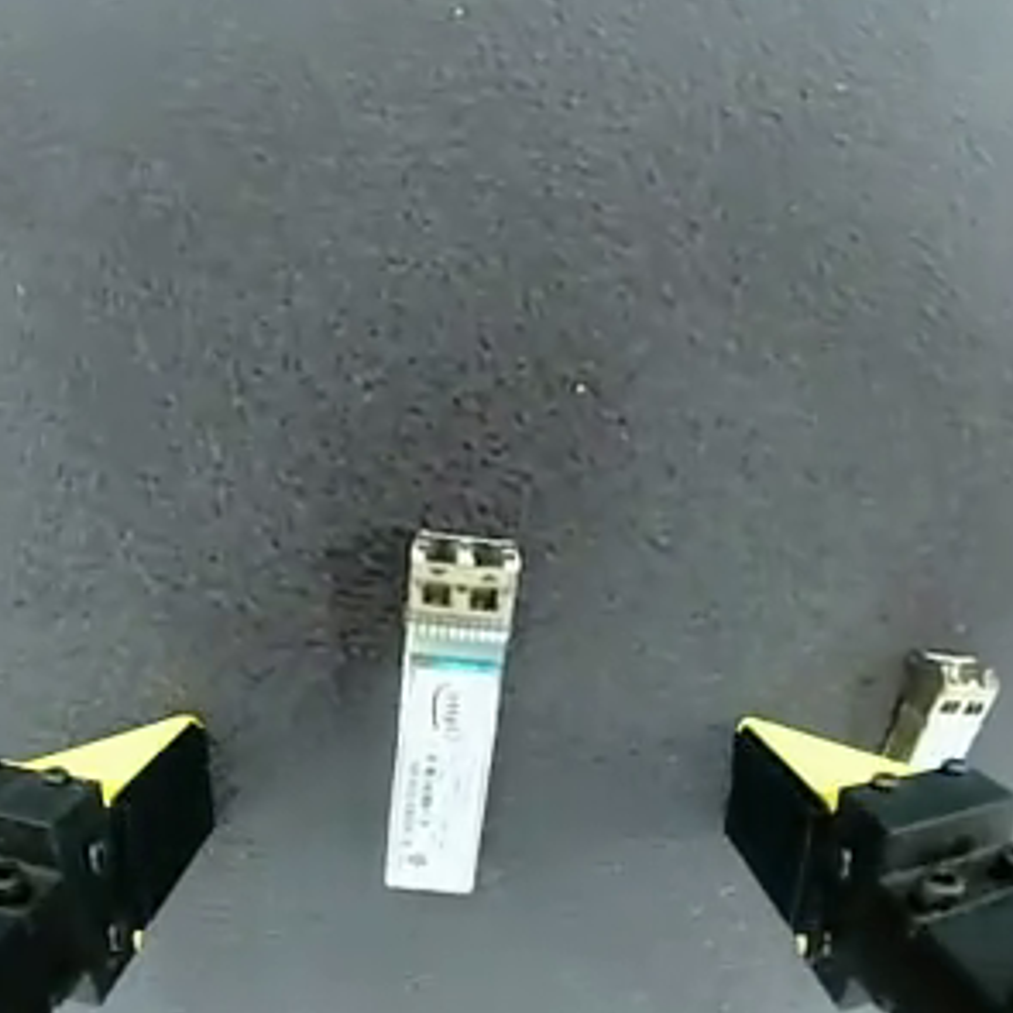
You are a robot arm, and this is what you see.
<question>For my lab report, what is the width of the optical module in cm?</question>
<answer>1.3</answer>
<question>Compute the depth of the optical module in camera coordinates. (in cm)</question>
<answer>9.7</answer>
